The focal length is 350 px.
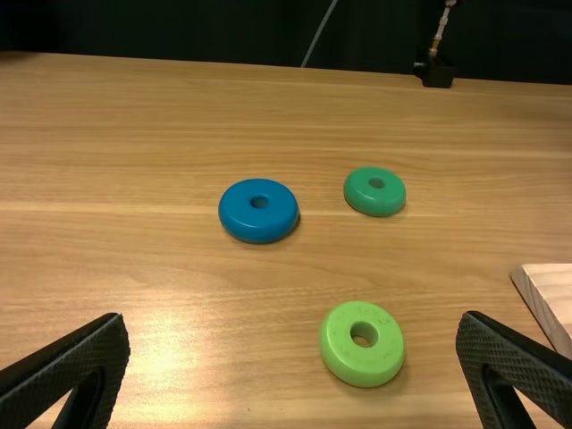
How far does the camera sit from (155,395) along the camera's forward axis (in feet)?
0.634

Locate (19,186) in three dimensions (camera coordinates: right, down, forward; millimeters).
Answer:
(-242, -24, 310)

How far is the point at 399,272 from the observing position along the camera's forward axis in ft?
0.895

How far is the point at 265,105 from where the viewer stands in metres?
0.464

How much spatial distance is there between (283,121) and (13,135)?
0.296 m

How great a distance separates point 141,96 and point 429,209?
1.248 feet

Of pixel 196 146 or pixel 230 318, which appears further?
pixel 196 146

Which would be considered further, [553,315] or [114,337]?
[553,315]

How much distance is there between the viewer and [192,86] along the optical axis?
1.610 ft

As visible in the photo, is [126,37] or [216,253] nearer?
[216,253]

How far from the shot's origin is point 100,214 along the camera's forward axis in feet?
0.962

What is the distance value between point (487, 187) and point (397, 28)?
0.341 meters

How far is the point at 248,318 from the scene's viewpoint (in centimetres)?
23.3

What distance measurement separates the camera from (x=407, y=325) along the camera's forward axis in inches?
9.41

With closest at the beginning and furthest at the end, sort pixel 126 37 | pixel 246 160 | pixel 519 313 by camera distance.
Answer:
1. pixel 519 313
2. pixel 246 160
3. pixel 126 37

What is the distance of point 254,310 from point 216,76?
401 millimetres

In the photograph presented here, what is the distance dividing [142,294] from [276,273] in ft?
0.312

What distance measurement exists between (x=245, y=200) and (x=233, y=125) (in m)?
0.162

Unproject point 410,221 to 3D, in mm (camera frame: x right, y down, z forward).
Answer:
(110, 8, 318)

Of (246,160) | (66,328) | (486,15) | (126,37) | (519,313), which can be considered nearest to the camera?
(66,328)

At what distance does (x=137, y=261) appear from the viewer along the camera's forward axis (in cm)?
26.1

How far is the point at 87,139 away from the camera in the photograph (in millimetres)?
372

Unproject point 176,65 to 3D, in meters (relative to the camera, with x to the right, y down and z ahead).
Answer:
(-0.176, -0.229, 0.541)
